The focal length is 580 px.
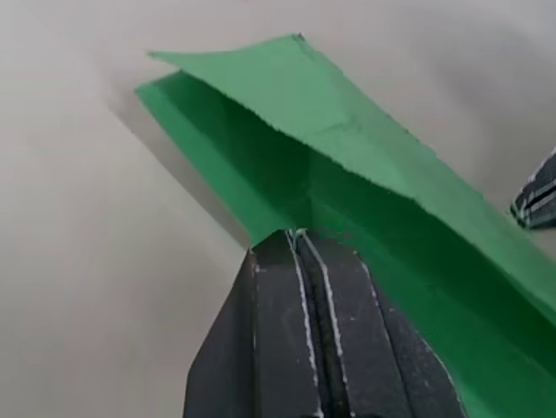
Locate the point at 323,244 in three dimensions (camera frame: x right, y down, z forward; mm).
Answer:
(6, 5, 81)

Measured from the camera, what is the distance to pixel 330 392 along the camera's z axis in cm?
6.1

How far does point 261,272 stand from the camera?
0.242 feet

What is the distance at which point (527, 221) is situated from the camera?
0.492 ft

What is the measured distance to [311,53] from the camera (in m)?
0.193

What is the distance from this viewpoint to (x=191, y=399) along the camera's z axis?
2.45 inches

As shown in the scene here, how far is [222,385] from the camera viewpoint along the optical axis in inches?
2.44

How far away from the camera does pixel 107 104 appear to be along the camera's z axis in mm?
172

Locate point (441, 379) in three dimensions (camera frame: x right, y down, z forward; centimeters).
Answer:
(1.8, 1.9, 6.5)

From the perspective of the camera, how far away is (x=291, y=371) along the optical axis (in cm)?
6.2

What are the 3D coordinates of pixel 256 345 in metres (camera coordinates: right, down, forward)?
(-0.002, 0.015, 0.064)

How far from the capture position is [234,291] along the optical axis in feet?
0.250
